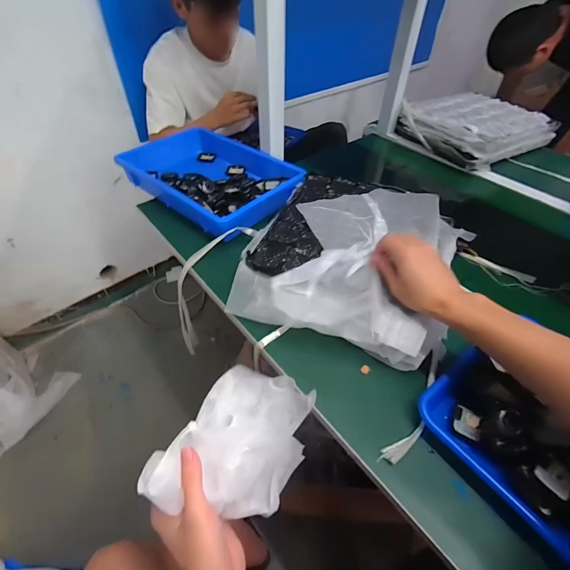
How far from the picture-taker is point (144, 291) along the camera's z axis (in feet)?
4.634

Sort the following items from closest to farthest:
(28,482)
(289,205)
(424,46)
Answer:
(289,205) → (28,482) → (424,46)

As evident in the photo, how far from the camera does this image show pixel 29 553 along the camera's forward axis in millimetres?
901

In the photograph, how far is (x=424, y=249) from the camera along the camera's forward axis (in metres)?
0.380

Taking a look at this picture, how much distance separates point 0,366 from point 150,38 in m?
1.101

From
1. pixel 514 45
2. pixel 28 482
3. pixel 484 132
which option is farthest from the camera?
pixel 514 45

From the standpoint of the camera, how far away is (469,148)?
78.6cm

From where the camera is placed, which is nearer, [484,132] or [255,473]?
[255,473]

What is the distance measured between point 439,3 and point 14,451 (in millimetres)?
2598

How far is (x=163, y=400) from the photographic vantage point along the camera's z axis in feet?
3.916

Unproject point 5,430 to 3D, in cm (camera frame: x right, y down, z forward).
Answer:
(-86.6, 45.2, 96.6)

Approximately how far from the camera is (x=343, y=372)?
43.3cm

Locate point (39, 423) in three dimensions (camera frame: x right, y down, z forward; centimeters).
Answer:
(-81.6, 46.2, 103.8)

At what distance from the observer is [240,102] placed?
887mm

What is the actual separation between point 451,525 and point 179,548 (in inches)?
10.65

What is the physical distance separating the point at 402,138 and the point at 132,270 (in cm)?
115.7

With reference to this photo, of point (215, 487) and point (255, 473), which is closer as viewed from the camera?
point (215, 487)

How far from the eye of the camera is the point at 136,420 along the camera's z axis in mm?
1137

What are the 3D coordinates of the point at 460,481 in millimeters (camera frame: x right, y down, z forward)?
(193, 216, 345)

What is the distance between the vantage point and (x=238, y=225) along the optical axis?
59.4 cm

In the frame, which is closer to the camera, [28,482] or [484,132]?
[484,132]

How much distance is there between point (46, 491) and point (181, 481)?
105.2 centimetres

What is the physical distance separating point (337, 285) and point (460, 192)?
0.607 metres
